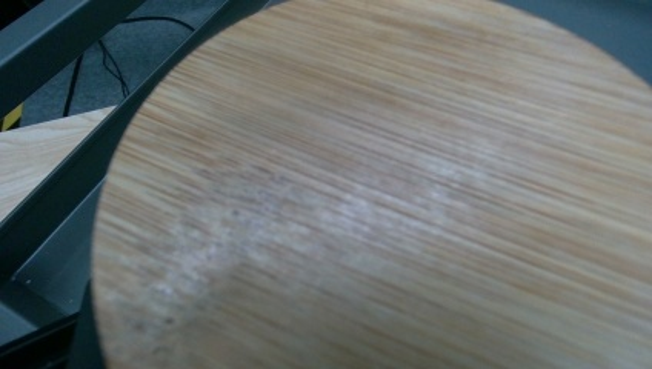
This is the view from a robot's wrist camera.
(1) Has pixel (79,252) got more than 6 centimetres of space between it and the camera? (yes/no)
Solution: Yes
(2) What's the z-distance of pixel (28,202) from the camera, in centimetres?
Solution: 11.7 centimetres
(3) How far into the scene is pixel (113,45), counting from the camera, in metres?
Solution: 1.329 metres
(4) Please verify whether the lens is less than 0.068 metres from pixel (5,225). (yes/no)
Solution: No
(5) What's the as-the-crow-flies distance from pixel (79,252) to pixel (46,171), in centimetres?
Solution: 21.9 centimetres
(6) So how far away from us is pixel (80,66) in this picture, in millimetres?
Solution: 1265 millimetres
